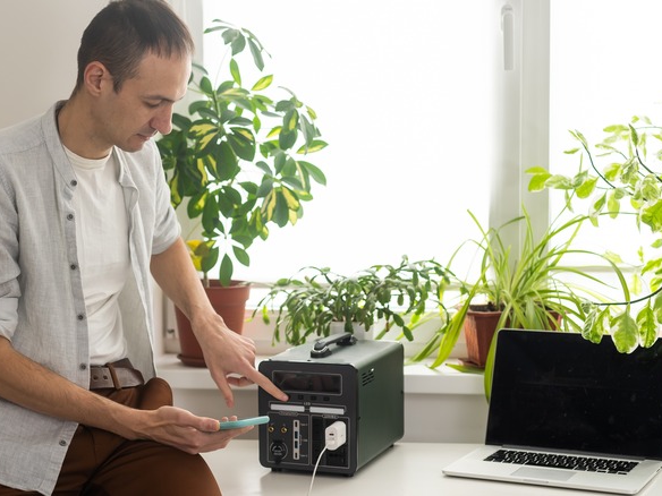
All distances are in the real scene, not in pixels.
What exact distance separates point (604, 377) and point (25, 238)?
122 centimetres

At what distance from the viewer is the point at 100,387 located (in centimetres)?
190

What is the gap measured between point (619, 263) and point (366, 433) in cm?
83

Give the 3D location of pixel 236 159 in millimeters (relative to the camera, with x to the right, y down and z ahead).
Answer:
(-226, -212, 2339)

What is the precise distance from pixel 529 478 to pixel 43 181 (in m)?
1.09

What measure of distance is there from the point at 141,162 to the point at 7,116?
1.26ft

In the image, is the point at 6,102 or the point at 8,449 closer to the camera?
the point at 8,449

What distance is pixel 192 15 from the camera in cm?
260

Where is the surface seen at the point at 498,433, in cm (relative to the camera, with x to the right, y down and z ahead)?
(37, 41, 217)

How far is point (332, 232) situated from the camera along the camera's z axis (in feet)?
8.52

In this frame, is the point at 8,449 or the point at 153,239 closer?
the point at 8,449

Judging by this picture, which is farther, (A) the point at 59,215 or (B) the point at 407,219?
(B) the point at 407,219

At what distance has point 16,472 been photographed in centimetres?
172

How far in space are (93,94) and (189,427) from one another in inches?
24.8

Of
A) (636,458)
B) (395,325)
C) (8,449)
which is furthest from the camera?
(395,325)

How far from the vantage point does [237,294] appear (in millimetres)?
2451

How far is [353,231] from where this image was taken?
2.59 metres

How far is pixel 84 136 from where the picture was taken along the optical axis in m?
1.85

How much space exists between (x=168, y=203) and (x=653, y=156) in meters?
1.11

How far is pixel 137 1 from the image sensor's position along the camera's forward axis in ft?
5.95

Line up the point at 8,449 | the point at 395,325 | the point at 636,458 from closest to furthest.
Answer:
1. the point at 8,449
2. the point at 636,458
3. the point at 395,325

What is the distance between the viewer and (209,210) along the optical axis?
7.75 feet

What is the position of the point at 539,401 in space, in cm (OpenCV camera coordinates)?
(46, 34, 216)
